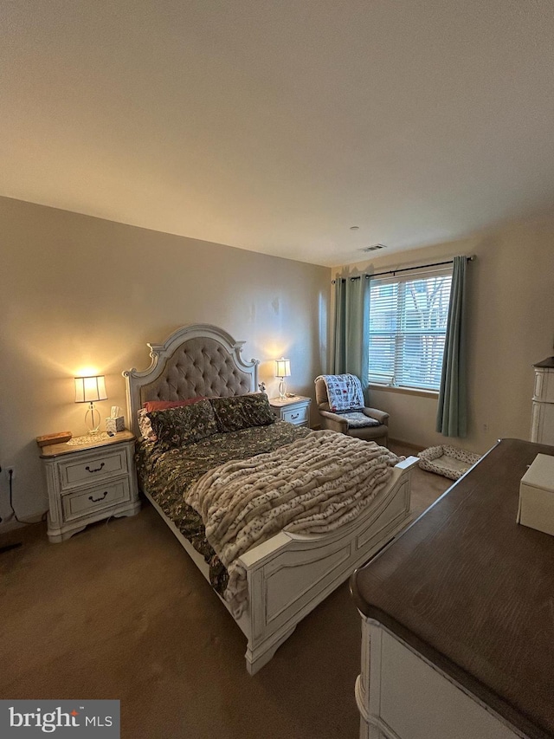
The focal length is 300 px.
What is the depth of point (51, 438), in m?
2.430
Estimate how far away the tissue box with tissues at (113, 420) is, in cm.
268.8
